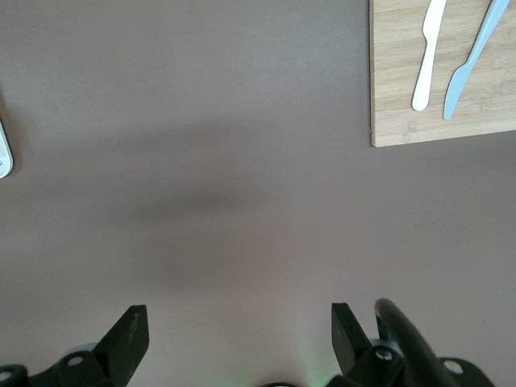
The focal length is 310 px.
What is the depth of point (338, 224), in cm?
53.7
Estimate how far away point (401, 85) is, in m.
0.454
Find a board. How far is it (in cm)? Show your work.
Location: (486, 106)
Edge pixels: (442, 22), (442, 139)
Size in the image = 139 - 22 = 117 px
Real size ~ 16.5 cm
Depth = focal length * real size / size in the image = 310 * 16.5 / 117 = 43.7 cm
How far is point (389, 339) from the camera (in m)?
0.114
